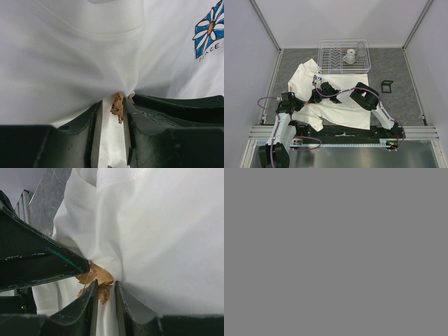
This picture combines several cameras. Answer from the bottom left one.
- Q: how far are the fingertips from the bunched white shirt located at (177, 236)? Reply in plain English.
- Distance from the claw tips to the bunched white shirt located at (177, 236) is estimated at 71 millimetres.
